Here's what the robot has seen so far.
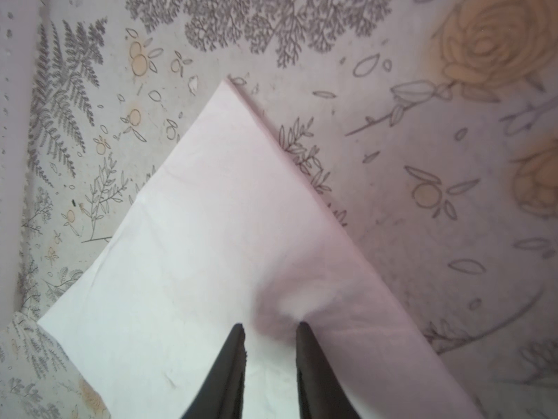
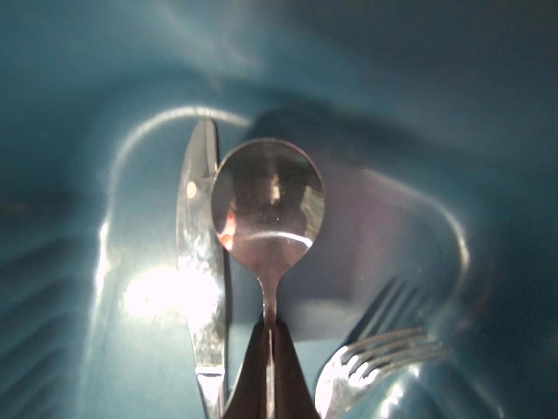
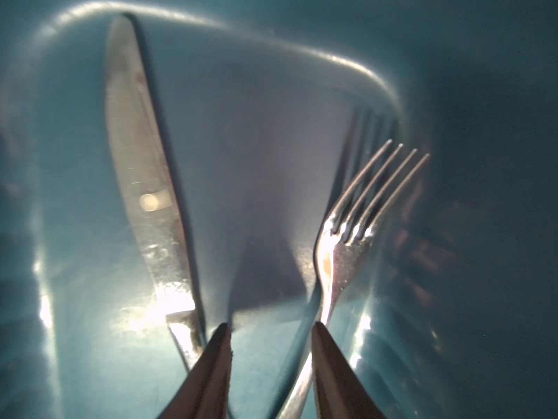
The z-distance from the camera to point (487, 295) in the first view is 7 centimeters.
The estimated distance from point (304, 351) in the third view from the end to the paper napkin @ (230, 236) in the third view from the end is 5 centimeters.
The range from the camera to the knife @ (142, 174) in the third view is 8 centimeters.
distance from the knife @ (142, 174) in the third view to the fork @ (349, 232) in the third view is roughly 8 centimeters
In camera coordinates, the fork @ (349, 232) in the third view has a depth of 10 centimeters.
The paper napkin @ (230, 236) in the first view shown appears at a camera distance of 11 centimeters.
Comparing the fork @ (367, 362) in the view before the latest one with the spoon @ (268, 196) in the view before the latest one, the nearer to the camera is the spoon.
